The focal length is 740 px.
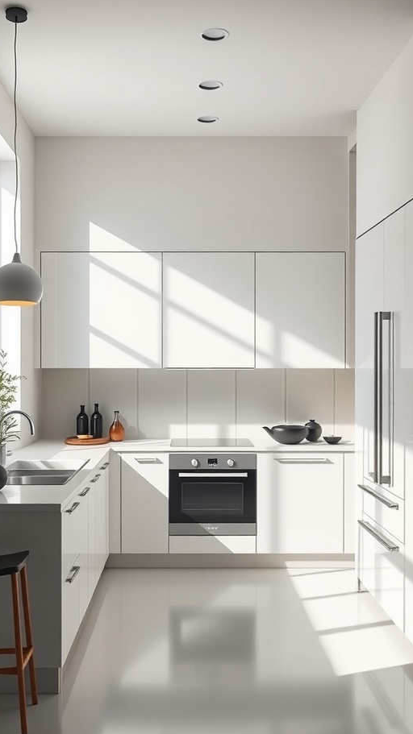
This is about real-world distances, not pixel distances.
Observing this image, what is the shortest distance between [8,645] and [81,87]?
3249 millimetres

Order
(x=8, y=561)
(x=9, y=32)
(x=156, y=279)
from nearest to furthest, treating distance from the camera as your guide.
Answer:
1. (x=8, y=561)
2. (x=9, y=32)
3. (x=156, y=279)

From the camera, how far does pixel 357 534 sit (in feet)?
15.3

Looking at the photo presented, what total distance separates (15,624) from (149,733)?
69 centimetres

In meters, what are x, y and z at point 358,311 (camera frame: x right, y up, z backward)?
(0.95, 0.35, -4.63)

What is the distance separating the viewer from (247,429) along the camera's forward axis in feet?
19.2

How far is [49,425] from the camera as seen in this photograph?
5806 mm

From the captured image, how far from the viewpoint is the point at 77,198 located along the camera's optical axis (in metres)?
5.58

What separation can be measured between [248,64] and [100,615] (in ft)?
10.8

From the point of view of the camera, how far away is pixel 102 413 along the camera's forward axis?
5.83m

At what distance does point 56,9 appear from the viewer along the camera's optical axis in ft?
11.7

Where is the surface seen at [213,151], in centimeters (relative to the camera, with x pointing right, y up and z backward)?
(5, 163, -561)

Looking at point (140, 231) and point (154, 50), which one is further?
point (140, 231)

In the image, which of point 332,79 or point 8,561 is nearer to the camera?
point 8,561

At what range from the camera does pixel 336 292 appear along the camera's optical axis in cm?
551

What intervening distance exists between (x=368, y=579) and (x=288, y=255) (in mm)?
2400

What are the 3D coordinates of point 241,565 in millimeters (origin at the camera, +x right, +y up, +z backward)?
(255, -1441, -5350)

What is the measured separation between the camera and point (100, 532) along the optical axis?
4.67 meters

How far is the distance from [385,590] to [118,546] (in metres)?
1.99

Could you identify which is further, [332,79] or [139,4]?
[332,79]

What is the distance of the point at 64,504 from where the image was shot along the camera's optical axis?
3249 mm

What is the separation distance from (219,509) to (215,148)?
2686 millimetres

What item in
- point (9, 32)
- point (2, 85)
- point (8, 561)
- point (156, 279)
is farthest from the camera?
point (156, 279)
